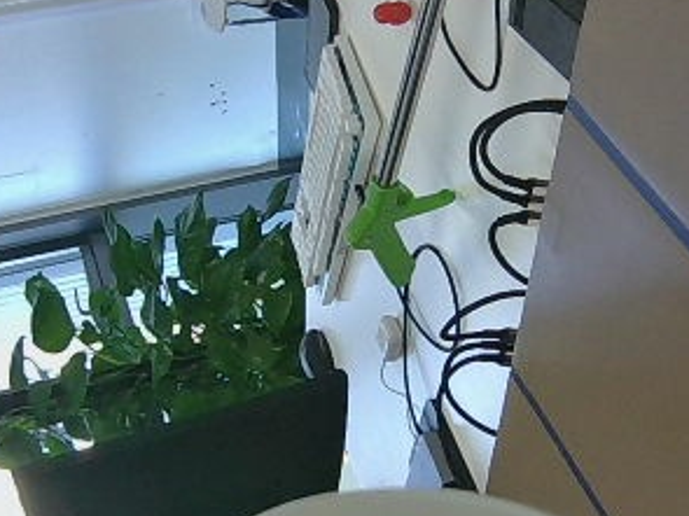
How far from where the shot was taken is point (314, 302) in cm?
165.9

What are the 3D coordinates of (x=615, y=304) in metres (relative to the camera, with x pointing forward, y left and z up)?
(0.641, -0.158, -0.027)

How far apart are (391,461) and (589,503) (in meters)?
0.72

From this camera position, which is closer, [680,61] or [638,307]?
[680,61]

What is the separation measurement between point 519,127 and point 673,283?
319mm

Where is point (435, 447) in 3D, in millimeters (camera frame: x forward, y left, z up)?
(1180, -98, -205)

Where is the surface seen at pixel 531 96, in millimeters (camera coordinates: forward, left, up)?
(846, -144, 125)

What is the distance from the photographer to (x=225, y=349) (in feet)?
9.97

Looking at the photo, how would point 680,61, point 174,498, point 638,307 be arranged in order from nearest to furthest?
1. point 680,61
2. point 638,307
3. point 174,498

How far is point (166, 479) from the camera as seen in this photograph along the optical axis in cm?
102.8

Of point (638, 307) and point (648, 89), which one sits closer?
point (648, 89)

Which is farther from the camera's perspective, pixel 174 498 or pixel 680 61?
pixel 174 498

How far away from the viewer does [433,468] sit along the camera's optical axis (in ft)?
3.89

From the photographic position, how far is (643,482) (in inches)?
25.77

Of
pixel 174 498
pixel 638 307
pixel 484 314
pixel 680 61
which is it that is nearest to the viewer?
pixel 680 61

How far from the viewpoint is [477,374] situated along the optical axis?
94.3 centimetres

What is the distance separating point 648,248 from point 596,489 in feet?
0.66

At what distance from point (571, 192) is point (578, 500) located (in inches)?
8.88

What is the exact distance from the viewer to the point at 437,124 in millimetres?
1031

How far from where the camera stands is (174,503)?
105.9 cm

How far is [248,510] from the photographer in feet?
3.69

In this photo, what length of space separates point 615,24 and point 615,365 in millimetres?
205

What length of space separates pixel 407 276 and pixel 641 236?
499 millimetres
